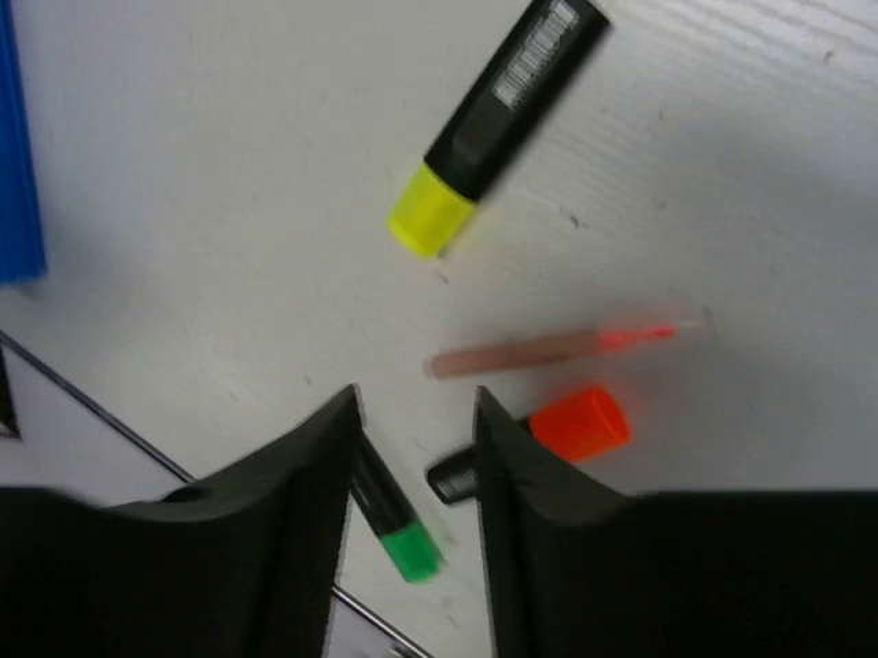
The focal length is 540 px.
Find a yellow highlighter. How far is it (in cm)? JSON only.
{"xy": [556, 33], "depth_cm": 16.3}
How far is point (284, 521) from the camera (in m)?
0.08
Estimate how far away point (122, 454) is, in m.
0.43
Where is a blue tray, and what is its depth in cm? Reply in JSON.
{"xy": [22, 261], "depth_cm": 35.8}
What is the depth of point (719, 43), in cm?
15.6
